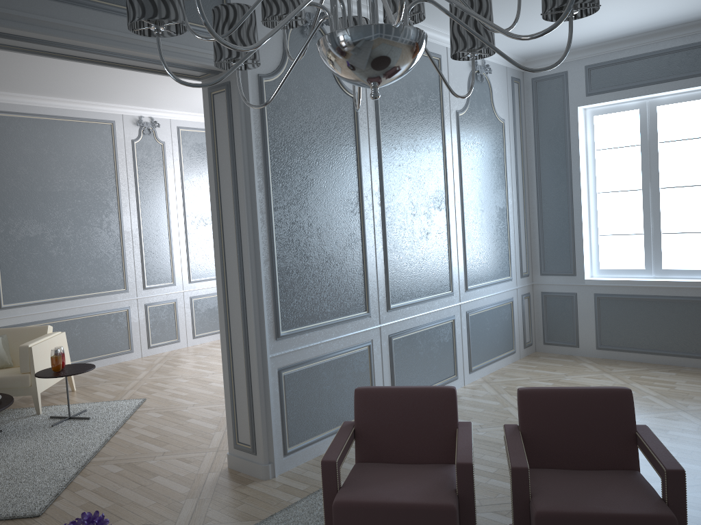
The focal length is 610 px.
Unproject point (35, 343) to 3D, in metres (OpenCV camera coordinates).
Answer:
(-2.51, 0.73, 4.83)

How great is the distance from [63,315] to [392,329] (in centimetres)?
369

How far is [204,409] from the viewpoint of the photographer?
462 cm

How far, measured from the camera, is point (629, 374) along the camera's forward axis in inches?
191

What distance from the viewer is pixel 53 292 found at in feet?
19.6

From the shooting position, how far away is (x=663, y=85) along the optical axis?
493 centimetres

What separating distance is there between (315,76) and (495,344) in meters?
2.87

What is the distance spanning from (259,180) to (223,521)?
170 cm

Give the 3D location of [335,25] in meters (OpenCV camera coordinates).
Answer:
(-0.03, -0.46, 1.24)

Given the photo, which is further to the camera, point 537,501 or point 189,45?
point 189,45

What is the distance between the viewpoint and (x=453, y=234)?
4.73 meters

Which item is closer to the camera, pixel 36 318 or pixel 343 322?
pixel 343 322

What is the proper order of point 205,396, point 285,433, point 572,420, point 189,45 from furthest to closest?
point 205,396 > point 285,433 > point 189,45 > point 572,420

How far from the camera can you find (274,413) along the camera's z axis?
3.31m

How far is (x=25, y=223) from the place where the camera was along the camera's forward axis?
5.79 metres

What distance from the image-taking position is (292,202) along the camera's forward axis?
3.43m

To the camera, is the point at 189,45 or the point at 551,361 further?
the point at 551,361

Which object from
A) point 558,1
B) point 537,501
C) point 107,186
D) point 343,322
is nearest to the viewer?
point 558,1

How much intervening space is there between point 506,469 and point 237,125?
2313 millimetres

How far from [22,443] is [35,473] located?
0.64 metres

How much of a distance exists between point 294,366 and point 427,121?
2118 millimetres

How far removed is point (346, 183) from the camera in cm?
378

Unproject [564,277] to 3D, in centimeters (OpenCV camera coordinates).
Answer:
(197, 23, 559)
